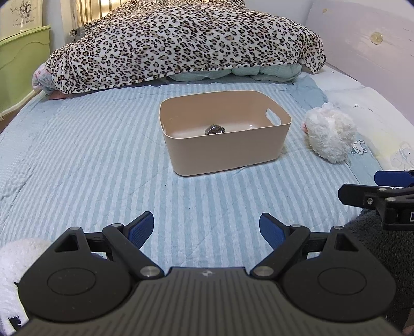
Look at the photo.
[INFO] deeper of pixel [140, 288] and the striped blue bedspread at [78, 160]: striped blue bedspread at [78, 160]
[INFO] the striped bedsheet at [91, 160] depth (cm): 45.2
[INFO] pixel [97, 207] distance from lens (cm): 35.8
